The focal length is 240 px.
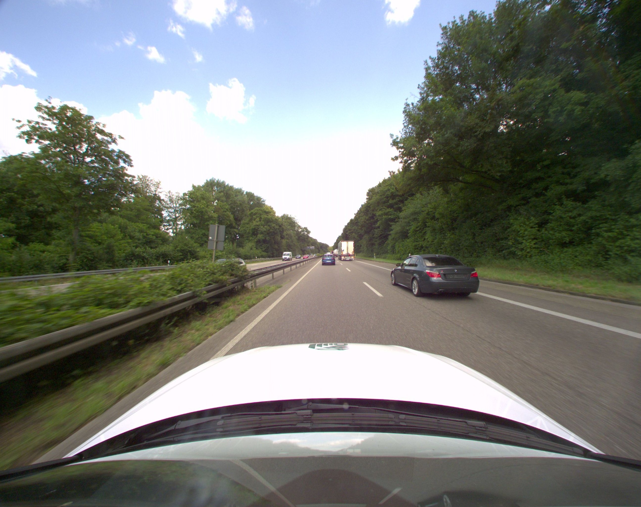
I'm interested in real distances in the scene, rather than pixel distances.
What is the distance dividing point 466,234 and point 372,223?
38.6m

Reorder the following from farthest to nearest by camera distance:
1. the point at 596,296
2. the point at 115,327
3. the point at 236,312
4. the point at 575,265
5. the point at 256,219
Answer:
the point at 256,219 → the point at 575,265 → the point at 596,296 → the point at 236,312 → the point at 115,327

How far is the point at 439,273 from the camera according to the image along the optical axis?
22.3 ft

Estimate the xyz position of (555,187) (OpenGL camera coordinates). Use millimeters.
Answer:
(12075, 3322, -12582)

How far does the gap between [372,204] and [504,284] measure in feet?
129

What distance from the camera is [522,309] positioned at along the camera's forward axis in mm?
6156

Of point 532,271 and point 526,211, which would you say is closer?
point 532,271

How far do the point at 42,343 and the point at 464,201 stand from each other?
27020 mm

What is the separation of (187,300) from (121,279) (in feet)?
4.59

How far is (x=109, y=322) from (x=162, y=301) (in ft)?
3.53

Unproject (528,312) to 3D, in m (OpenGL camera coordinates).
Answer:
(4.95, -1.45, -5.85)

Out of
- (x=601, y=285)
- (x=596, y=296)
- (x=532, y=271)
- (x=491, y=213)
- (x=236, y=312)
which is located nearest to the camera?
(x=236, y=312)

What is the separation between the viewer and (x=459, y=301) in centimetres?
713

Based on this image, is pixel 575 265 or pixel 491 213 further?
pixel 491 213

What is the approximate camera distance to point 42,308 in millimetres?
2832

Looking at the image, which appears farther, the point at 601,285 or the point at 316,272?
the point at 316,272

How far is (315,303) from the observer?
287 inches

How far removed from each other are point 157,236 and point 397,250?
147ft

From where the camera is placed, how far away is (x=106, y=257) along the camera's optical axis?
22.1 metres

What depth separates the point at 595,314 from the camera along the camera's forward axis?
5589 mm

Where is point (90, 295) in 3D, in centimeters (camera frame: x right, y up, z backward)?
(-366, -67, -374)

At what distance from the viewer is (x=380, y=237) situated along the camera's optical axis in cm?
5051

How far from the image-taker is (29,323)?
8.28 feet
